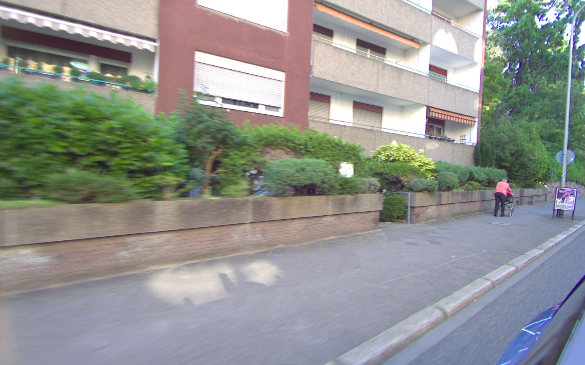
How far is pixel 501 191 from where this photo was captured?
38.3 feet

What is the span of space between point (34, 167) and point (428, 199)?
933 centimetres

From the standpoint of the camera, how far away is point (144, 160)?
14.9 ft

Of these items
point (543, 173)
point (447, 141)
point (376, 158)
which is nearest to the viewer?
point (376, 158)

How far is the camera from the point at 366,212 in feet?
24.2

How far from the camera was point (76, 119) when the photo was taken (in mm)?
3885

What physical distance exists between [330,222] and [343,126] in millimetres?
5802

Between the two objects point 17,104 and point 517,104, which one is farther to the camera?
point 517,104

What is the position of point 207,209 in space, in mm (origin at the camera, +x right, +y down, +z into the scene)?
(-1244, 446, 4656)

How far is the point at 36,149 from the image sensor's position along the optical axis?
3609mm

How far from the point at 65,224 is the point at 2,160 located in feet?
3.24

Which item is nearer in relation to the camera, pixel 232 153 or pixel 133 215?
pixel 133 215

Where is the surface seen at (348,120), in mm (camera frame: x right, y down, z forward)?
(2653, -2518, 13484)

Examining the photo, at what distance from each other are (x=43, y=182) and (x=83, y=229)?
2.27 feet

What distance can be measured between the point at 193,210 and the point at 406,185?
270 inches

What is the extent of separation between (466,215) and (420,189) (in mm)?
3129

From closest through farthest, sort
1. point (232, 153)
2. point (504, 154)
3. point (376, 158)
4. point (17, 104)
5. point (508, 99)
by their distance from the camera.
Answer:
point (17, 104) < point (232, 153) < point (376, 158) < point (504, 154) < point (508, 99)

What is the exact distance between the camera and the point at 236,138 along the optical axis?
562cm

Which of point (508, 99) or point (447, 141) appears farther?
point (508, 99)

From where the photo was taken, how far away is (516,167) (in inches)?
677

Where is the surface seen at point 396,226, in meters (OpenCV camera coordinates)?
(2.86, 1.22, 8.01)

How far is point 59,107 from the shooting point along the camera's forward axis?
3761 mm

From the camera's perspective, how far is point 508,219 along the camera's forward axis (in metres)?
10.5
